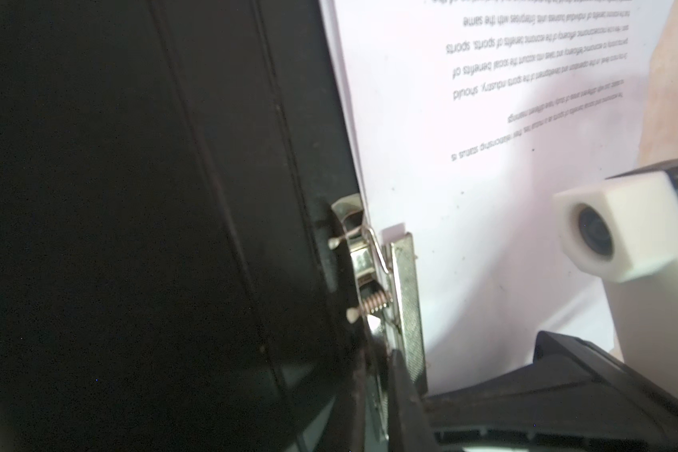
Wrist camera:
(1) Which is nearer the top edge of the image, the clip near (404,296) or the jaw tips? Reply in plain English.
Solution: The clip near (404,296) is closer to the top edge than the jaw tips.
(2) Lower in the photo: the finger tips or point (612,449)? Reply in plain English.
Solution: In the photo, point (612,449) appears lower than the finger tips.
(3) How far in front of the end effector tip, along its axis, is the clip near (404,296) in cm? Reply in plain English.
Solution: The remaining forward travel before the fingers are even with the clip near (404,296) is 0.6 cm.
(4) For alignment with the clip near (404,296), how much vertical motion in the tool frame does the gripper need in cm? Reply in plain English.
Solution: In the wrist camera image, the vertical offset of the clip near (404,296) from the gripper's pointing line is 2.4 cm up.
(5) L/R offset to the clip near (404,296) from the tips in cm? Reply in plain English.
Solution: The side offset from the fingertips to the clip near (404,296) works out to 1.1 cm to the right.
